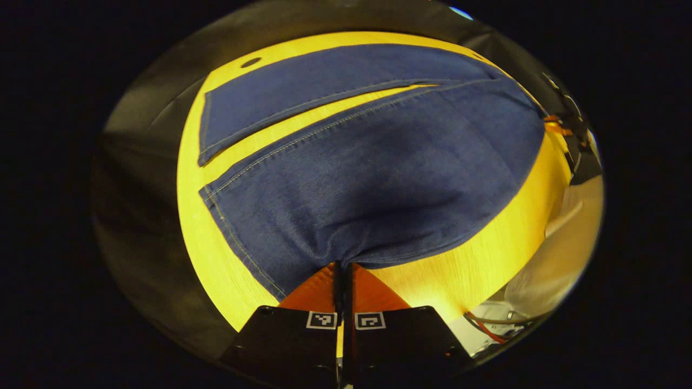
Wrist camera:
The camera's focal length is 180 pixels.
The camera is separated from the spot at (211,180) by 148 mm.
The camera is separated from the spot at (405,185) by 137 mm.
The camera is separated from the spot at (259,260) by 125 mm.
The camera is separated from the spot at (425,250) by 122 mm.
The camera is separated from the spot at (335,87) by 166 mm.
